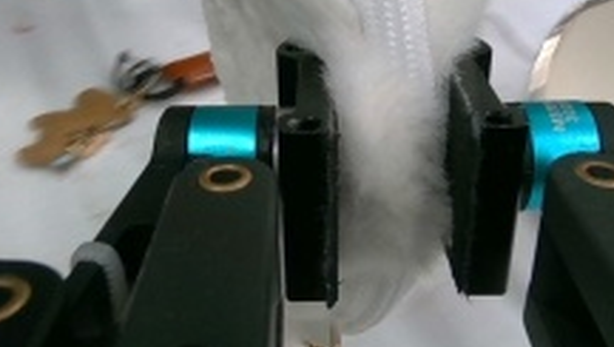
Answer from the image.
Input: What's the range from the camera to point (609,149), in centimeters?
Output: 8.4
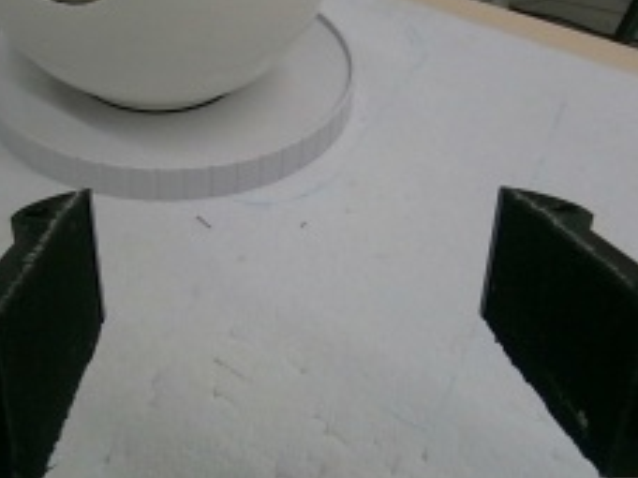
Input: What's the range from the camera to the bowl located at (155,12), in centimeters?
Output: 18.5
